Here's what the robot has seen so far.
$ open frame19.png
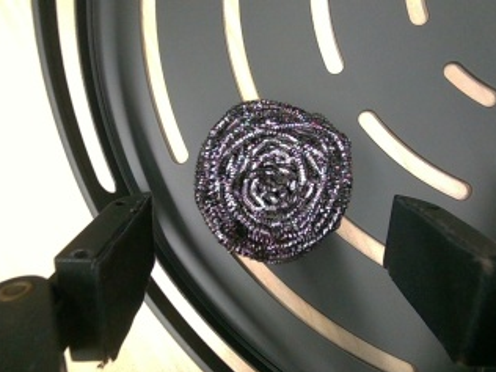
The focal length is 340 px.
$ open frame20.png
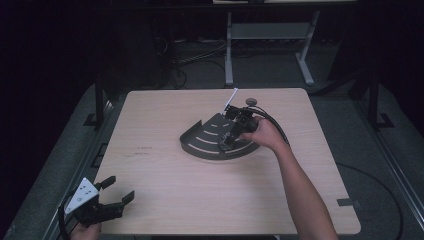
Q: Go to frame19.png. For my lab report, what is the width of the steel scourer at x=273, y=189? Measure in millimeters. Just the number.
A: 54
